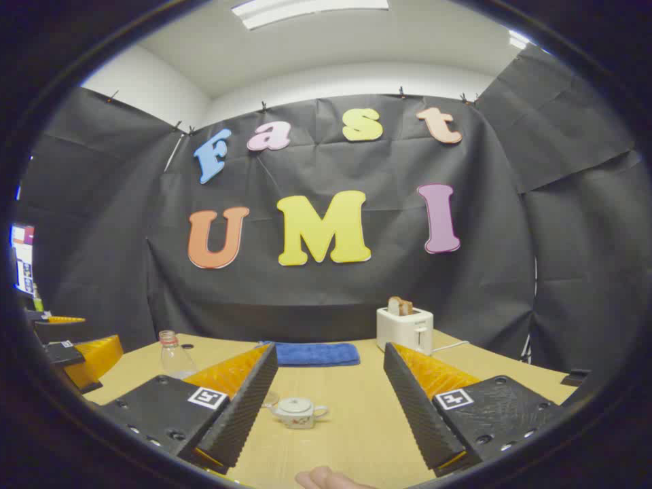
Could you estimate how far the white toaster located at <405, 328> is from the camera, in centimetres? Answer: 53.1 cm
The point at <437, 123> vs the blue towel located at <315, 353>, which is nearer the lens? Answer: The blue towel located at <315, 353>
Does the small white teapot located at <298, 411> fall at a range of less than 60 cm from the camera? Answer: Yes
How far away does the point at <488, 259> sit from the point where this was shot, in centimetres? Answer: 69.9 cm
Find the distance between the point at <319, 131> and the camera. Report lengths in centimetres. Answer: 95.5 cm
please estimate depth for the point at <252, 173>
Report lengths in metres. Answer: 0.949 m
